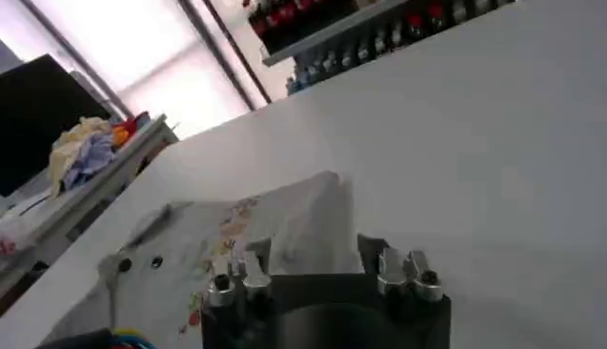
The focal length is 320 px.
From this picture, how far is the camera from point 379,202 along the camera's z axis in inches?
10.15

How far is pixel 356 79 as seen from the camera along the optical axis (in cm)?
48.3

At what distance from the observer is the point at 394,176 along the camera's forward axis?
0.893 ft

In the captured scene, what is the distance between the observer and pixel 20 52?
2698 mm

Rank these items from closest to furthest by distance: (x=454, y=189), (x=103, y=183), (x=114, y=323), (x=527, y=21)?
(x=454, y=189) < (x=114, y=323) < (x=527, y=21) < (x=103, y=183)

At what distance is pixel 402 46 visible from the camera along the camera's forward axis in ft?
3.826

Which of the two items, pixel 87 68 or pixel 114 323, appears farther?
pixel 87 68

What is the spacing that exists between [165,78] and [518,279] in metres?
2.733

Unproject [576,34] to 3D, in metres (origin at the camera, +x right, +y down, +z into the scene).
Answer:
(0.255, -0.130, 0.291)

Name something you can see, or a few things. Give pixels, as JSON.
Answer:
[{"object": "shirt", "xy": [255, 237]}]

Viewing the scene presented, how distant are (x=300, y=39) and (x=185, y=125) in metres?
1.810

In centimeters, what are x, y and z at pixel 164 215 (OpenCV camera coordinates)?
(-18.1, 5.3, 41.1)

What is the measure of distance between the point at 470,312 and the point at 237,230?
0.219 meters

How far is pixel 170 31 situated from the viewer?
7.210 feet

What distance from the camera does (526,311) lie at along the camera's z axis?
0.488ft

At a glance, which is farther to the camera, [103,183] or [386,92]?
[103,183]

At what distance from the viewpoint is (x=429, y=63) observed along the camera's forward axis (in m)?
0.398

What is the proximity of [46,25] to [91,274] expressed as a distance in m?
2.874
